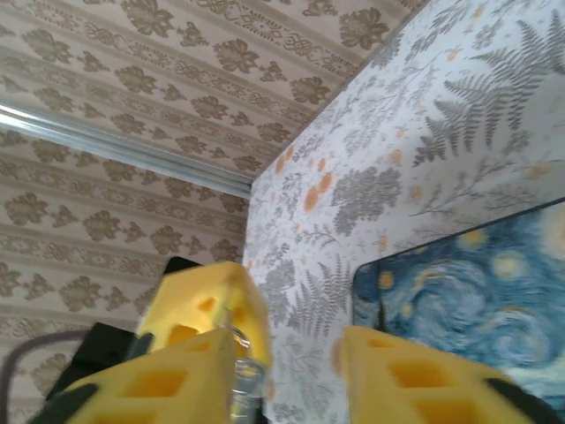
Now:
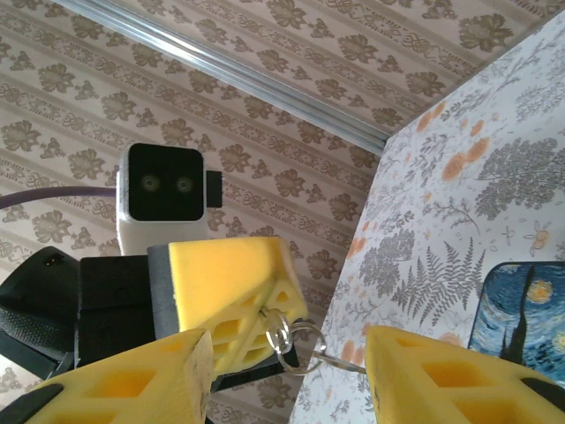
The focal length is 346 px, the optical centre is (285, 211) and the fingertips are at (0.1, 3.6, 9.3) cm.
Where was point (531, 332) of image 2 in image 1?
[388, 310]
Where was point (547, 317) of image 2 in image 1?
[394, 296]
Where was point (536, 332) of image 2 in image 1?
[390, 309]
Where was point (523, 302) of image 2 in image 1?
[378, 291]
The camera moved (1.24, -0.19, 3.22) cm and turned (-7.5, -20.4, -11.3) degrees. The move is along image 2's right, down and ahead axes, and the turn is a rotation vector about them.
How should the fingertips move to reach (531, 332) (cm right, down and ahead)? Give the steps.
Same point in image 1: (388, 310)
Lens distortion: small
Corrected for the turn = (388, 310) rotated by (7.5, 20.4, 11.3) degrees = (515, 310)
Disparity in y = 310 − 332 = -22 px
Pixels from centre = 310 − 211 = 99 px
Depth = (focal length × move down − pixels from centre × move ahead) / disparity = (346 × (-0.19) − 99 × 3.22) / (-22) = (-65.74 − 318.78) / (-22) = -384.52 / (-22) = 17.5 cm
Right of the camera ≈ 12.7 cm
Down from the camera ≈ 6.2 cm
From the fingertips = (right, down, depth) − fingertips = (12.7, 6.2, 17.5) − (0.1, 3.6, 9.3) = (12.6, 2.6, 8.2) cm
Would closing now pinch that exact spot? no
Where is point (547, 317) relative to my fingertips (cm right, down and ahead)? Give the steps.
Same point in image 1: (394, 296)
Lens distortion: small
Corrected for the turn = (394, 296) rotated by (7.5, 20.4, 11.3) degrees = (528, 297)
Disparity in y = 297 − 317 = -20 px
Pixels from centre = 297 − 211 = 86 px
Depth = (focal length × move down − pixels from centre × move ahead) / disparity = (346 × (-0.19) − 86 × 3.22) / (-20) = (-65.74 − 276.92) / (-20) = -342.66 / (-20) = 17.1 cm
Right of the camera ≈ 13.2 cm
Down from the camera ≈ 5.3 cm
From the fingertips = (right, down, depth) − fingertips = (13.2, 5.3, 17.1) − (0.1, 3.6, 9.3) = (13.1, 1.7, 7.8) cm
Would closing now pinch that exact spot? no
